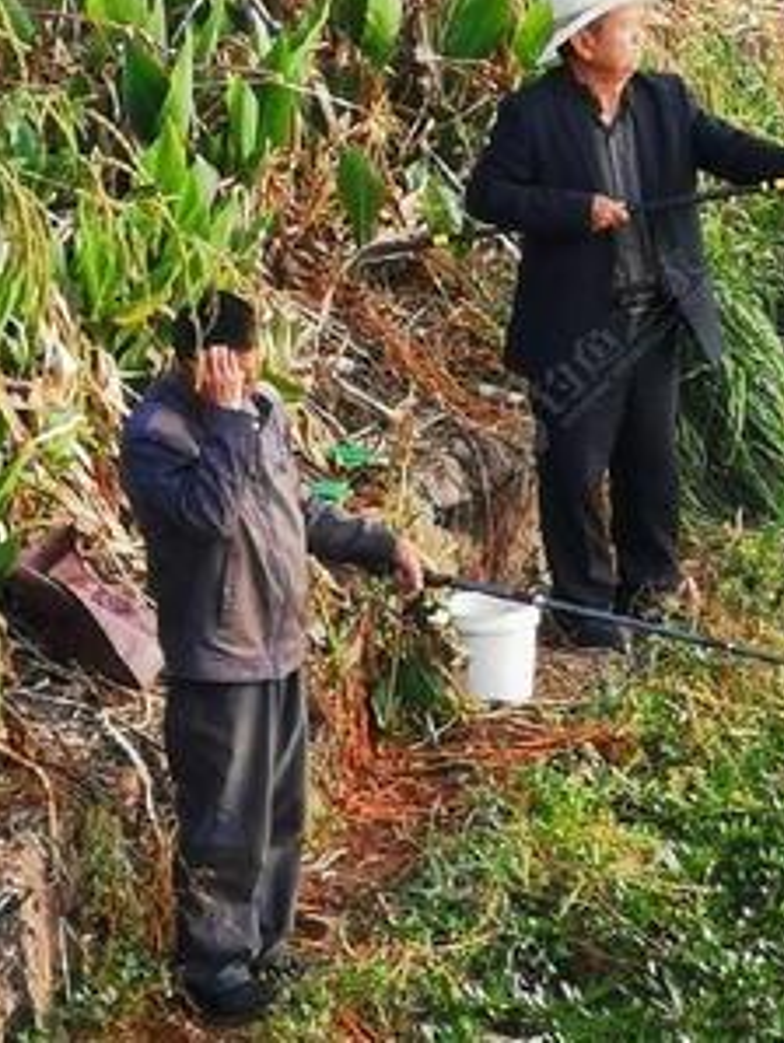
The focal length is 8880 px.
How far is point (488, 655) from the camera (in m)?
18.906
